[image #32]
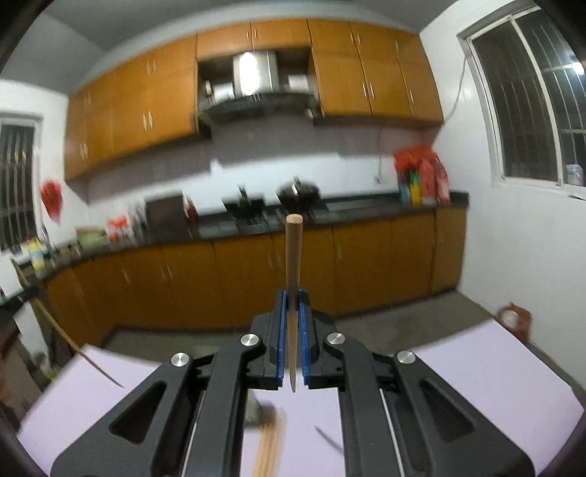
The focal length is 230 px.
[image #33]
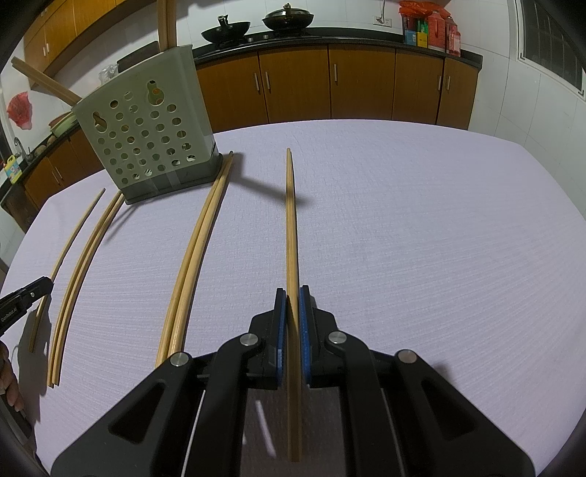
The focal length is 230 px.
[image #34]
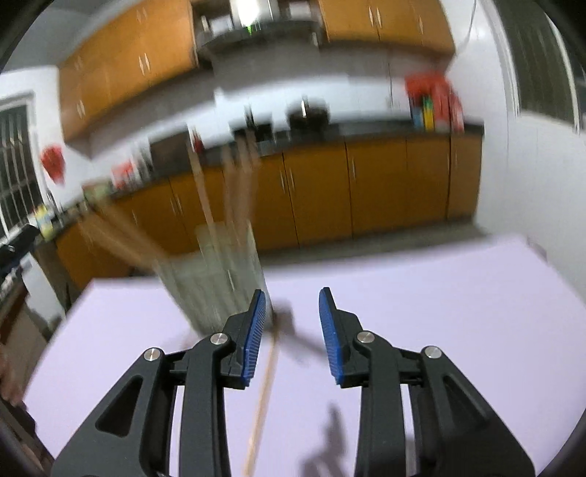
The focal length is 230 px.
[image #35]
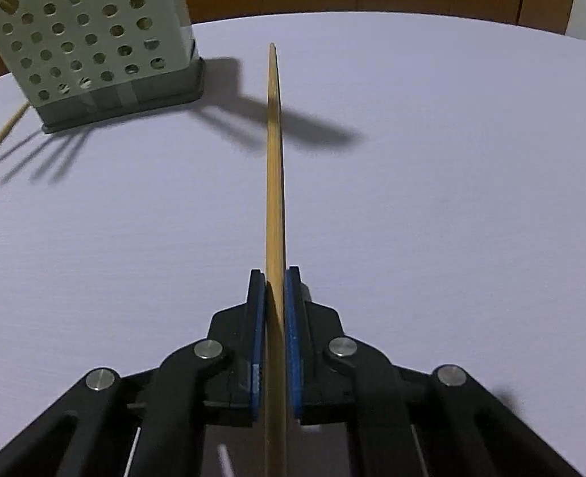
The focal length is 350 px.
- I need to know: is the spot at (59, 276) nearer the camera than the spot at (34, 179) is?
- yes
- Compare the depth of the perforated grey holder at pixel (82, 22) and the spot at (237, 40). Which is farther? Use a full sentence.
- Between the perforated grey holder at pixel (82, 22) and the spot at (237, 40), the object deeper in the scene is the spot at (237, 40).
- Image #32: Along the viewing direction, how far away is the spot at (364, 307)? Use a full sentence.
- Measured from the camera, the spot at (364, 307) is 1.54 meters away.
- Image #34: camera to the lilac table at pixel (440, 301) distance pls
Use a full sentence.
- The lilac table at pixel (440, 301) has a depth from the camera of 0.30 meters.
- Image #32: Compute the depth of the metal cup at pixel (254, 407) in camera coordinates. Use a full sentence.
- The camera is separated from the metal cup at pixel (254, 407) by 0.30 meters.
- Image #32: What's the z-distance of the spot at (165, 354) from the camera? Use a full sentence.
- The range from the camera to the spot at (165, 354) is 1.25 meters.
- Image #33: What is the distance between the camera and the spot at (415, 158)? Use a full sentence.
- The spot at (415, 158) is at a depth of 0.23 meters.
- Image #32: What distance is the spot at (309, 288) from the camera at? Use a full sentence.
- The spot at (309, 288) lies at roughly 1.47 meters from the camera.
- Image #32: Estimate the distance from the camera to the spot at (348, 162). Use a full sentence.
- The spot at (348, 162) lies at roughly 1.86 meters from the camera.
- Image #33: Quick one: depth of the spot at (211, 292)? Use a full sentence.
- The distance between the lens and the spot at (211, 292) is 0.14 meters.
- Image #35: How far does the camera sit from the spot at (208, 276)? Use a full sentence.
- Seen from the camera, the spot at (208, 276) lies at a depth of 0.14 meters.
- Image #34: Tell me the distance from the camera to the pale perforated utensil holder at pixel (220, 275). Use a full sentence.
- Relative to the camera, the pale perforated utensil holder at pixel (220, 275) sits at a depth of 0.25 meters.
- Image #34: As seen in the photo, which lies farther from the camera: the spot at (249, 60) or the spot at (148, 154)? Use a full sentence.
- In terms of distance to the camera, between the spot at (249, 60) and the spot at (148, 154) the larger belongs to the spot at (148, 154).
